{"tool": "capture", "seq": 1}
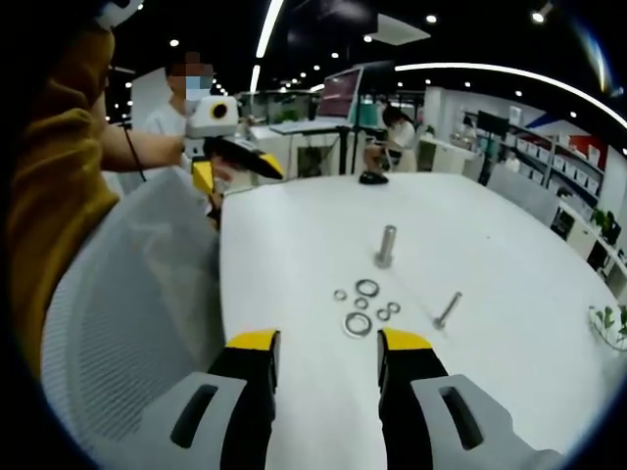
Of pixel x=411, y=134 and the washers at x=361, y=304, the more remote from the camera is pixel x=411, y=134.
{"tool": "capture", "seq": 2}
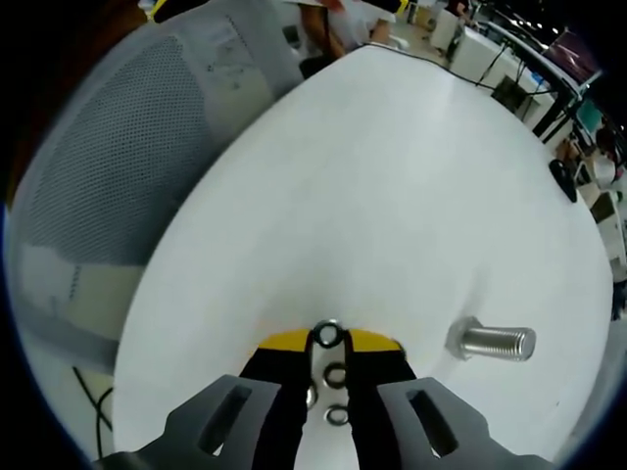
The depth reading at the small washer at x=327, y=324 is 0.122 metres.
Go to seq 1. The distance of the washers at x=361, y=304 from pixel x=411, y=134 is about 2.217 metres.
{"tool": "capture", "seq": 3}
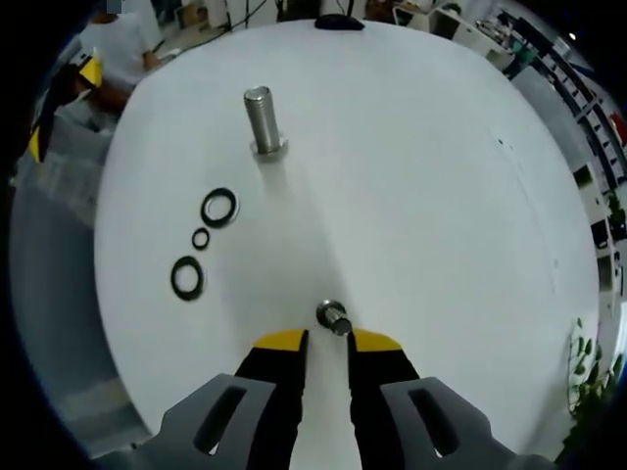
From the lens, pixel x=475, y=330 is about 0.137 metres away.
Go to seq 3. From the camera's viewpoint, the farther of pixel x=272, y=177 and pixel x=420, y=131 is pixel x=420, y=131.
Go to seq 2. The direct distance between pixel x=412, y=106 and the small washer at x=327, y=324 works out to 0.241 metres.
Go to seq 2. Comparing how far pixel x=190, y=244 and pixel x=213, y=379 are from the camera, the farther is pixel x=190, y=244.
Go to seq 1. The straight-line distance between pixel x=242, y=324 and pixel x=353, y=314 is 0.137 metres.
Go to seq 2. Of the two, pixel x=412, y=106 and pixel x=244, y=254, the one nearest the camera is pixel x=244, y=254.
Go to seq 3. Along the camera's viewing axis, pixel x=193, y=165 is 0.161 metres out.
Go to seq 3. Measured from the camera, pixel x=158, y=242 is 0.143 metres away.
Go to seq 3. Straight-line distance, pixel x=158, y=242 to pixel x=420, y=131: 0.281 metres.
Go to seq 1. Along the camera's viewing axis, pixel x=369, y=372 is 0.181 metres out.
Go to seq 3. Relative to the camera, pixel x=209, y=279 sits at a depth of 0.139 metres.
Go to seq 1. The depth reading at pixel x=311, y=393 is 0.163 metres.
